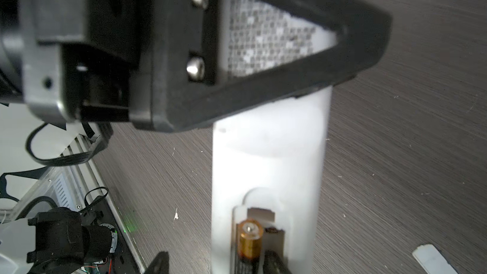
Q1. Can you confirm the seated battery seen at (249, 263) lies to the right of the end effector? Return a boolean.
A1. True

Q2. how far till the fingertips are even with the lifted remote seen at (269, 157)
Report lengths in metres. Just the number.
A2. 0.009

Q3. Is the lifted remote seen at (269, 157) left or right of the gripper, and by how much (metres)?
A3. right by 0.022

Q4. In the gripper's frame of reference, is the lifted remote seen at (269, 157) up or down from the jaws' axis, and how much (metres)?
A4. up by 0.047

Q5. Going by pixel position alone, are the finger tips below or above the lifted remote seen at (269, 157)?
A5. Below

